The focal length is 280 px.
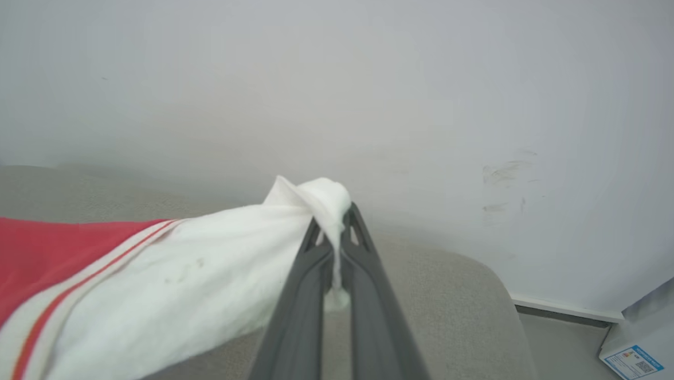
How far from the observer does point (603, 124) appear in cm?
47.1

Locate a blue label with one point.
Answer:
(640, 356)

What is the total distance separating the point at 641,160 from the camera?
1.622 ft

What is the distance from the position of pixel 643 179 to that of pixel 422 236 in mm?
444

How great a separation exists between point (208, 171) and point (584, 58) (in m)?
0.762

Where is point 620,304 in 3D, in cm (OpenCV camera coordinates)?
(78.5, 31.6, 72.9)

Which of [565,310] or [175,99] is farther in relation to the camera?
[565,310]

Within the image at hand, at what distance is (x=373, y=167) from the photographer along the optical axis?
23.50 inches

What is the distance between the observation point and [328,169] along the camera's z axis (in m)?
0.618

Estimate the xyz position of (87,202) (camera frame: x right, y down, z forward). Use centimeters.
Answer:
(-48.3, 2.4, 51.7)

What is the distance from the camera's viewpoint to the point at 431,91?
1.601 feet

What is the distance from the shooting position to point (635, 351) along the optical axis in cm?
58.7

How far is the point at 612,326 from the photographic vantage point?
743 millimetres

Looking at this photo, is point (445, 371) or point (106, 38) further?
point (106, 38)

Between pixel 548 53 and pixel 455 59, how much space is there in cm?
13.9

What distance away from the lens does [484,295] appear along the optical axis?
45.8 cm

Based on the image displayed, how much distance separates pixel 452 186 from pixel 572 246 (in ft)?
1.112

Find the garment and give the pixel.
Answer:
[159,287]

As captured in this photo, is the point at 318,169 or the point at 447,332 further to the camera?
the point at 318,169
